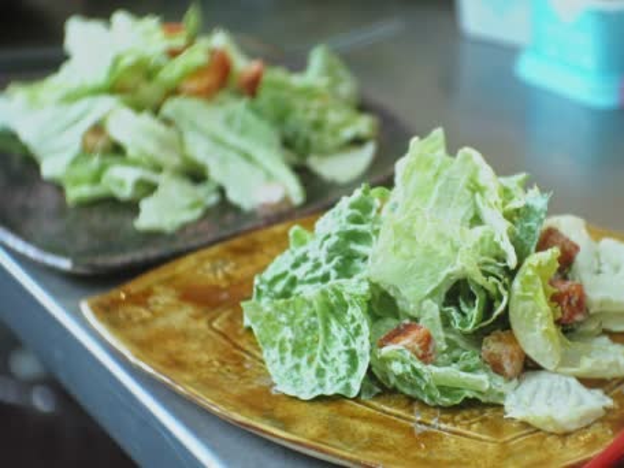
From where the picture was taken, the second salad portion @ <456, 294> is about 66.5 cm away.
Relative to the camera, the chopped lettuce piece @ <445, 237> sits at a depth of 65.4 cm.
A grasp on the chopped lettuce piece @ <445, 237> requires a jaw opening of about 6.3 cm.
The Euclidean distance from the second salad portion @ <456, 294> to the bacon piece @ <411, 340> measures 4.0 cm.
Along the camera's viewing axis, the bacon piece @ <411, 340> is 63.6 cm out.
